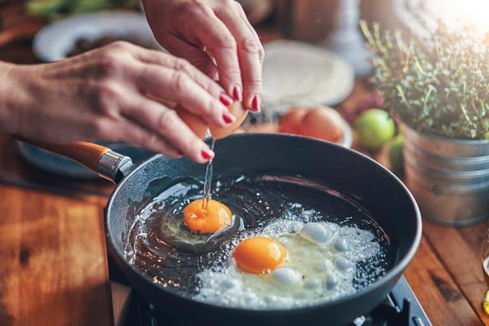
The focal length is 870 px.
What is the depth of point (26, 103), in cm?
66.8
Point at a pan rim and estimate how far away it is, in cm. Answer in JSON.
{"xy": [312, 306], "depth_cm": 65.9}
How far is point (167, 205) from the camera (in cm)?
84.9
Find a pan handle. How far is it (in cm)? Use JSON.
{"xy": [89, 157], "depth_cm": 80.9}
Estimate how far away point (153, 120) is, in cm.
66.5
